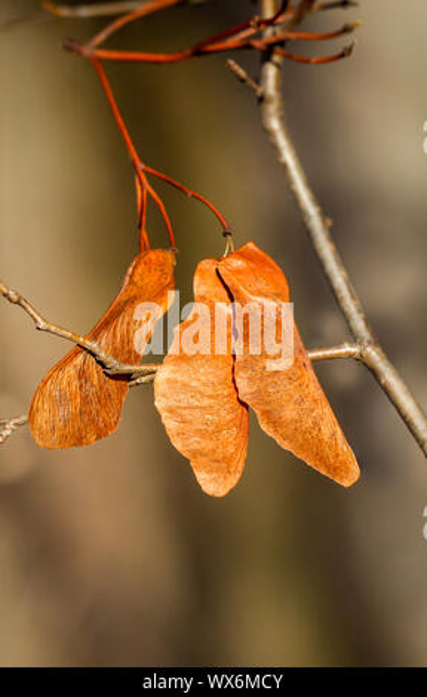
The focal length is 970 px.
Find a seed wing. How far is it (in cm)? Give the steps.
Location: (80, 374)
Endpoints: (49, 447), (169, 252)
Size in pixels = √((169 - 49)² + (447 - 252)²) = 229 px
True size ≈ 2.8 cm
Depth = focal length · true size / size in pixels = 970 · 2.8 / 229 = 11.9 cm
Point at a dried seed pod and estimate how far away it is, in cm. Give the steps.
Location: (286, 386)
Endpoints: (233, 252), (343, 484)
Size in pixels = √((343 - 233)² + (484 - 252)²) = 257 px
True size ≈ 3.1 cm
Depth = focal length · true size / size in pixels = 970 · 3.1 / 257 = 11.7 cm
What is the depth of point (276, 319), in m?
0.115
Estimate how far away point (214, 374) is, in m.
0.114
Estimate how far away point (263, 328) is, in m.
0.114
